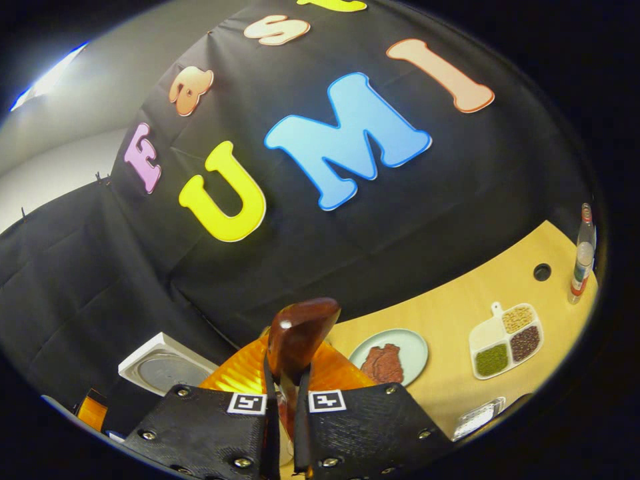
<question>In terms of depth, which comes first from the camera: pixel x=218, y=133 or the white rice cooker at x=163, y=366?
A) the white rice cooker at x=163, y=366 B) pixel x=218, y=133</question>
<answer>A)</answer>
